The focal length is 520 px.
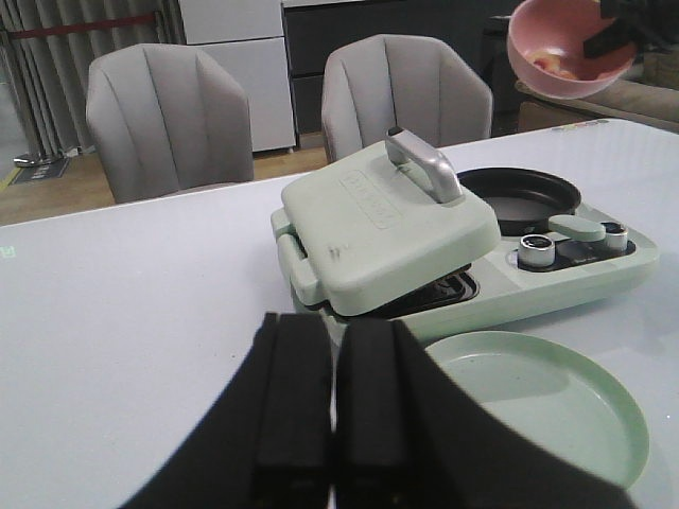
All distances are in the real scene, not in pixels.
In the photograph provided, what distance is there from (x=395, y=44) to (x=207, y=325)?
1.138 m

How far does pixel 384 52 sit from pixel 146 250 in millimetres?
986

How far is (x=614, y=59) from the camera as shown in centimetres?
52.7

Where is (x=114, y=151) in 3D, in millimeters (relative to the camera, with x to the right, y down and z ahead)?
(-664, -234, 1535)

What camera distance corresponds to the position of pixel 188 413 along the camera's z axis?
1.477 feet

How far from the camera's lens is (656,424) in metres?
0.404

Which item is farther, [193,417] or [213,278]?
[213,278]

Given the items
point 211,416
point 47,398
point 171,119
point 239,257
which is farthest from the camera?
point 171,119

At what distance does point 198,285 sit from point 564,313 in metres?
0.415

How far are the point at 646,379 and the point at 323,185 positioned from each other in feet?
1.194

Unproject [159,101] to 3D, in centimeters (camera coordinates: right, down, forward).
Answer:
(-57.8, -41.4, 167.1)

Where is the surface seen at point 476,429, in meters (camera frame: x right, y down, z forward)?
(0.018, 0.027, 0.070)

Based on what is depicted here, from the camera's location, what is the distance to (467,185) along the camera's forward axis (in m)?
0.689

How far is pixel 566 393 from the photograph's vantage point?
43.0 cm

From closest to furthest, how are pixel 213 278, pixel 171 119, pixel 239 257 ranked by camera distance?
pixel 213 278 → pixel 239 257 → pixel 171 119

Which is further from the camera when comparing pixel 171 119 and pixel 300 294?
pixel 171 119

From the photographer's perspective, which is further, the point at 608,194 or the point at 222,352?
the point at 608,194

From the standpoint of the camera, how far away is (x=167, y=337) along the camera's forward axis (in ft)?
1.795

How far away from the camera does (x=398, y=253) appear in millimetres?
439

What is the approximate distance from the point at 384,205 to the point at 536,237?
15.3 cm

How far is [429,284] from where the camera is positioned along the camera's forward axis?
450mm

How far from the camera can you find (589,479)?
61mm

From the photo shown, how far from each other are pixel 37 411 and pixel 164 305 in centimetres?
17.0
